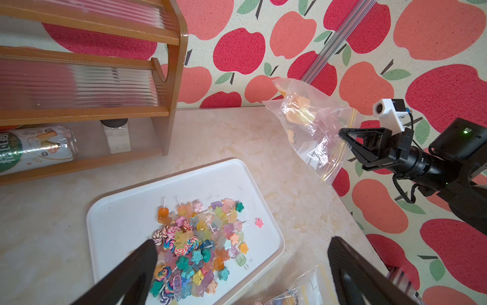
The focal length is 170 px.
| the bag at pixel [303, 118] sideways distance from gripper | right: 0.13 meters |
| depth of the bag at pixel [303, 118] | 0.36 meters |
